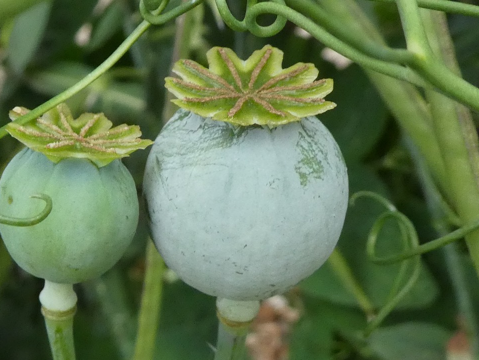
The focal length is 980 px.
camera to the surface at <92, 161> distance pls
19.0 cm or so.
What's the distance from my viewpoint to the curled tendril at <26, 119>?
It's roughly 19.1 cm from the lens.
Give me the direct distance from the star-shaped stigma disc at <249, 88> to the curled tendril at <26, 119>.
Somewhere around 4.4 cm.
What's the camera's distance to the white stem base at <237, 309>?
20.8 cm from the camera.
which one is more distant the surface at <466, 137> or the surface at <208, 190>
The more distant is the surface at <466, 137>.
